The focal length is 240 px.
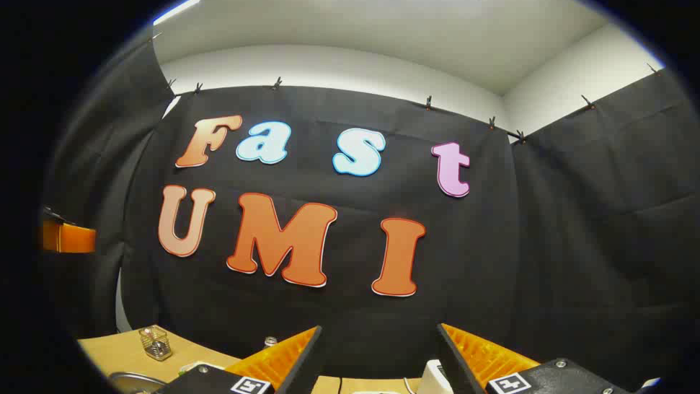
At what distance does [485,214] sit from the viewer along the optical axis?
81.5 cm

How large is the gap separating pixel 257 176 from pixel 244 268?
0.361 metres

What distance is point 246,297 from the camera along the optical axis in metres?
0.621

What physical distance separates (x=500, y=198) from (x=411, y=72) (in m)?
1.789

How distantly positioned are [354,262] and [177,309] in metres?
0.687

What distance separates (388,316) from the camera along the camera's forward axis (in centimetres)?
61.3

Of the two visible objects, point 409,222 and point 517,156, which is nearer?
point 409,222

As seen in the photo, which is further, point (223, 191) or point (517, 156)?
point (517, 156)

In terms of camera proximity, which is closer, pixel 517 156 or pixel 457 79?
pixel 517 156

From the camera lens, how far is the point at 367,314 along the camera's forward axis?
24.07 inches

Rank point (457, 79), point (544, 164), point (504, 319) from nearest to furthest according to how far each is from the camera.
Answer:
1. point (504, 319)
2. point (544, 164)
3. point (457, 79)

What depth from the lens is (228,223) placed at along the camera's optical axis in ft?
2.368

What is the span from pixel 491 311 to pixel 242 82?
2287 mm

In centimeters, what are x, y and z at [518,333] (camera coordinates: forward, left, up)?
(58.0, -63.8, -55.0)

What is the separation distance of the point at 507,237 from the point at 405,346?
621 mm

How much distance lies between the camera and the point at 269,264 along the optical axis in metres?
0.660

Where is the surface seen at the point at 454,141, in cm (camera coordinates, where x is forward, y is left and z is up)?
(97.1, -45.2, 30.0)

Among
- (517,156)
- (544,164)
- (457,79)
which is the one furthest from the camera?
(457,79)

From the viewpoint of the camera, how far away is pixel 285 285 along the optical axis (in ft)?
2.098

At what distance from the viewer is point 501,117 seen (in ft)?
6.422

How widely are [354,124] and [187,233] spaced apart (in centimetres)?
79.0

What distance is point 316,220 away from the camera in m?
0.726

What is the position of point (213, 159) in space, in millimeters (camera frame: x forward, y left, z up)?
(834, 542, 196)
